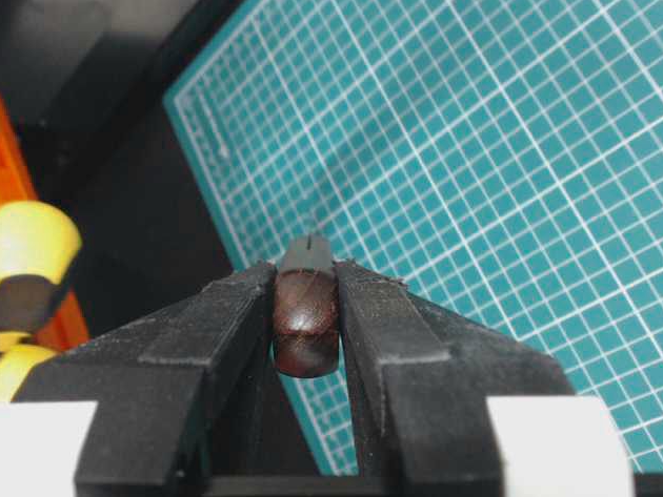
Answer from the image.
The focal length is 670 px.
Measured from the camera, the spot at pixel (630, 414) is 27.1 cm away.
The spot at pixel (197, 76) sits 42.8 cm from the camera.
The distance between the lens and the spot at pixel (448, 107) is 31.8 cm.
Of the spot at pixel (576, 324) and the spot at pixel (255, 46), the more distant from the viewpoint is the spot at pixel (255, 46).
